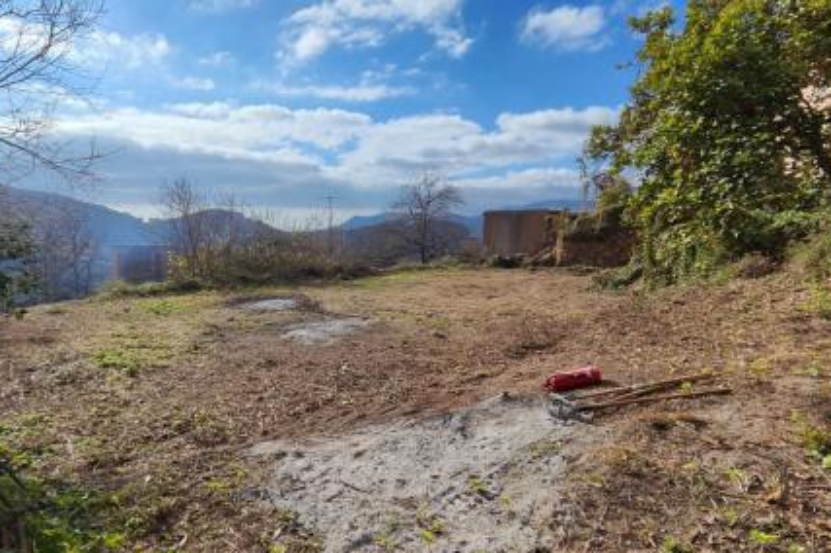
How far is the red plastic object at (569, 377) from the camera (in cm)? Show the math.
Opposite edges: (543, 385), (602, 374)
Actual size ≈ 37.8 cm
Size in pixels = √((602 - 543)² + (385 - 374)²) = 60 px
Focal length ≈ 580 px
Distance = focal length · actual size / size in pixels = 580 · 37.8 / 60 = 365.4 cm
